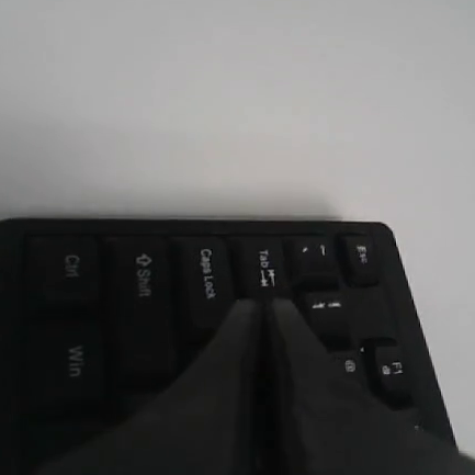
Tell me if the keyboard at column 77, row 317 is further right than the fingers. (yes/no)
no
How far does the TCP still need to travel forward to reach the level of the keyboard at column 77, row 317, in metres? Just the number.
0.021
